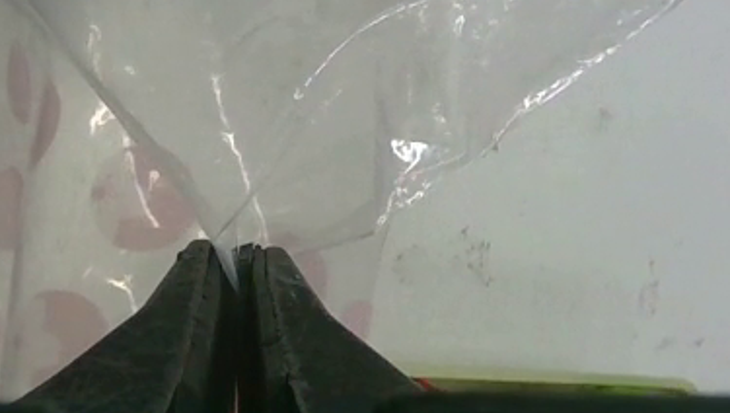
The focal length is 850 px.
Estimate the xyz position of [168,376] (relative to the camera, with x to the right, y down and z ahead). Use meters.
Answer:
(-0.020, 0.018, 0.086)

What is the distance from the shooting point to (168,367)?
0.292 ft

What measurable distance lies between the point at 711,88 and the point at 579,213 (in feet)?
0.515

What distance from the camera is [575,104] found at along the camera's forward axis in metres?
0.562

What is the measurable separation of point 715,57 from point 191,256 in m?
0.582

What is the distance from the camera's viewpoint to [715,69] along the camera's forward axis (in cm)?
63.2

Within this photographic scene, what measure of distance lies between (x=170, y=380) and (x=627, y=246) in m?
0.528

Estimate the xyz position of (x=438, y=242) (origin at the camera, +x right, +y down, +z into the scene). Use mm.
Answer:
(41, 20, 501)

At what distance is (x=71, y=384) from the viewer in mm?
83

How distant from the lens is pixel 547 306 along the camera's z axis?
542mm

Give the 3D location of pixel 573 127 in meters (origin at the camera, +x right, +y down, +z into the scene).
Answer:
(0.130, -0.051, 0.560)

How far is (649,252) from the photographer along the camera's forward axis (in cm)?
58.9

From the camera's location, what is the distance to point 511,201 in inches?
20.87

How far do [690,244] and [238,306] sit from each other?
0.536 m

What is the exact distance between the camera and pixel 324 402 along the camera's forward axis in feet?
0.264

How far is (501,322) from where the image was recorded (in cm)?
52.2
